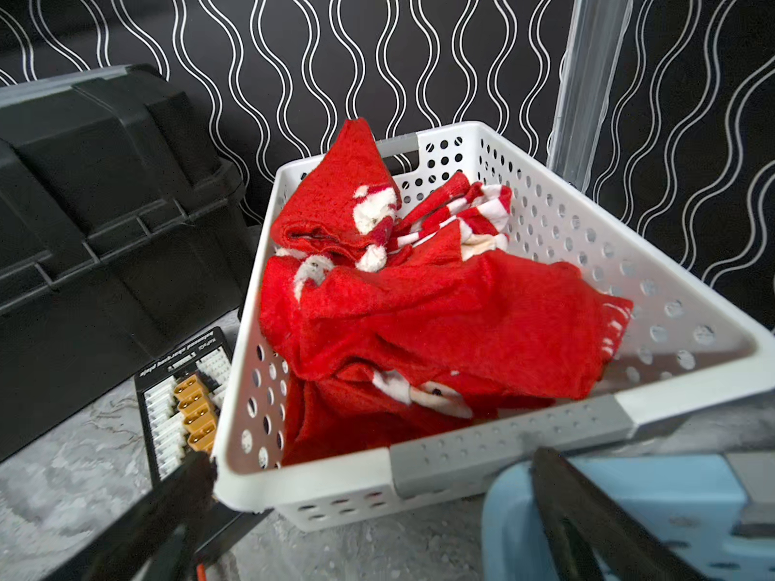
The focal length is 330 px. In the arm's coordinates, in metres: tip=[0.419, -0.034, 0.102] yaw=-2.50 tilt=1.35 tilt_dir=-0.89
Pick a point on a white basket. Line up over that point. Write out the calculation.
White basket: at (580, 236)
Going straight down, the gripper lands at: (384, 484)
Gap right in the picture ≈ 0.124 m
Gap up in the picture ≈ 0.137 m
Picture right, in the arm's axes = (cos(yaw), sin(yaw)) = (cos(-2.50), sin(-2.50)) = (-0.801, -0.598)
Picture up, in the arm's axes = (-sin(yaw), cos(yaw)) = (0.598, -0.801)
Move = gap right × picture right + gap up × picture up = 0.124 × (-0.801, -0.598) + 0.137 × (0.598, -0.801) = (-0.017, -0.184) m
New position = tip + move = (0.419, -0.034) + (-0.017, -0.184) = (0.402, -0.218) m
Distance to move = √((-0.017)² + (-0.184)²) = 0.185 m
Lined up before the move (within 0.02 m)? 0.185 ≥ 0.02, so no
